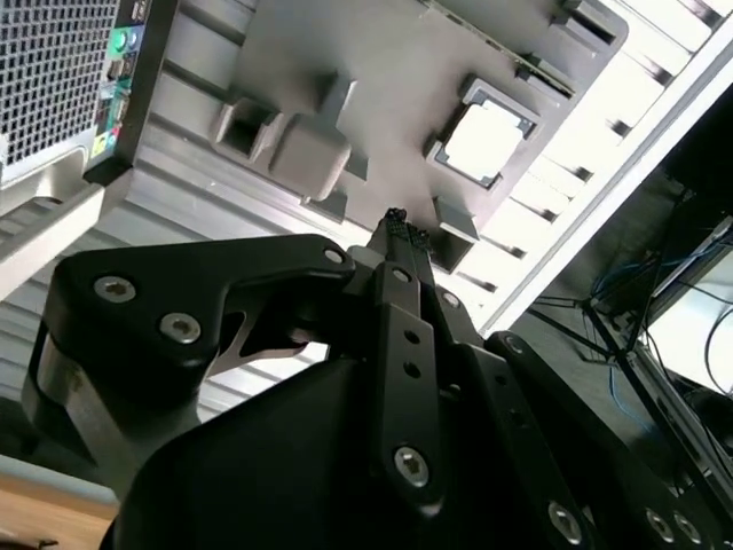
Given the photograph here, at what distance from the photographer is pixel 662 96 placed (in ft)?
1.03

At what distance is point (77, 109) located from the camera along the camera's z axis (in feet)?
0.83

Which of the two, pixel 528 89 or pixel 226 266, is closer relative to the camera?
pixel 226 266

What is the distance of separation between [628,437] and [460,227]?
70.19 inches

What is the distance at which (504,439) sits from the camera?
0.08 meters

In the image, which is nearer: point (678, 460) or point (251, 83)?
point (251, 83)

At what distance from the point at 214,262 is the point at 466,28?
26.7cm

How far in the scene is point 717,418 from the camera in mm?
1620

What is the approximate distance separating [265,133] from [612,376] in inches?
63.94

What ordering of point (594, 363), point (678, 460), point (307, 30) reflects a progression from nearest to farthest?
point (307, 30), point (678, 460), point (594, 363)

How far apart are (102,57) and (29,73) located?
61 millimetres

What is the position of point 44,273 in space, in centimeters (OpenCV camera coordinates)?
(-28.9, 0.0, 40.5)

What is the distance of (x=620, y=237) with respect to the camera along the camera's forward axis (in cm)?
129.6

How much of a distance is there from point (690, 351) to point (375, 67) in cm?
147.0

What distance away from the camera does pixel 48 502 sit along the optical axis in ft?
2.60

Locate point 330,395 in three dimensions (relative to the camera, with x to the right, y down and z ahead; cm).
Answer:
(-0.6, 2.1, 7.8)

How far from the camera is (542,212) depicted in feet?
1.20

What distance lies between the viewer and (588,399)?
161.7 centimetres

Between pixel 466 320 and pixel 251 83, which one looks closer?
pixel 466 320

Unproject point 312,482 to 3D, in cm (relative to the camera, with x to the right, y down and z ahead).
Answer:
(-0.7, 2.9, 6.2)

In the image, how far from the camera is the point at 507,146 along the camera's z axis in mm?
314

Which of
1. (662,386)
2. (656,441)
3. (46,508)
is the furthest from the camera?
(656,441)

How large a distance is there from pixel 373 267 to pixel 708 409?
78.31 inches
